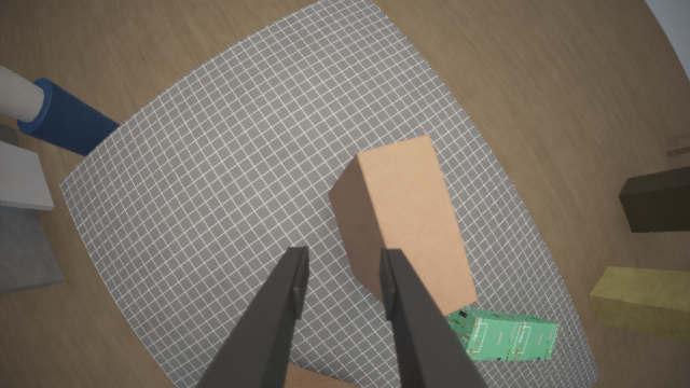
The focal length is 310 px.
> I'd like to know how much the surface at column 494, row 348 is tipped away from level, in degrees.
0°
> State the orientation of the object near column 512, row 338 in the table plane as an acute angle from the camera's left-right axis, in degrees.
14°
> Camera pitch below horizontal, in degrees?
80°
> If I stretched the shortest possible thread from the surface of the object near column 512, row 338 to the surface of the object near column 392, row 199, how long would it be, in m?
0.10 metres
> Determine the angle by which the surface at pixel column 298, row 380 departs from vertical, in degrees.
52°
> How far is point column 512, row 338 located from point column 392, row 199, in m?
0.27 metres
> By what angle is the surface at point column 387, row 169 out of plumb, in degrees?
90°
